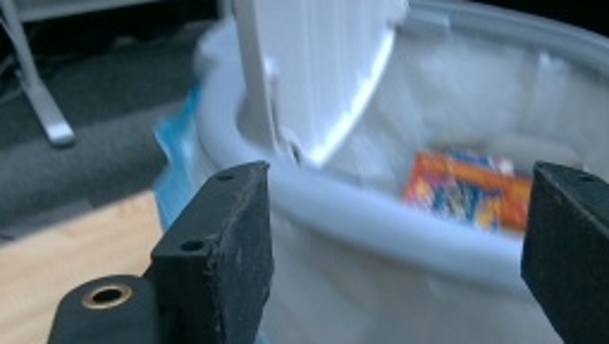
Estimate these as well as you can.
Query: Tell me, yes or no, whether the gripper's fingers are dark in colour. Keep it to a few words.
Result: Yes, they're black.
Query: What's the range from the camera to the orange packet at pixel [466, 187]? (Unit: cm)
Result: 28.8 centimeters
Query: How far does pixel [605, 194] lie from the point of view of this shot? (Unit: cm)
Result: 8.6 centimeters
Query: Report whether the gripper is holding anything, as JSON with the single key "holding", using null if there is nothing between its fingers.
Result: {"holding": null}
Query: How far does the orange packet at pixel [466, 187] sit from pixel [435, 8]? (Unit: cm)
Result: 9.8 centimeters
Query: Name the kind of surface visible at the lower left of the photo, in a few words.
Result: A light wood-look surface
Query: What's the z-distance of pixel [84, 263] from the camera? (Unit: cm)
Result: 45.4 centimeters
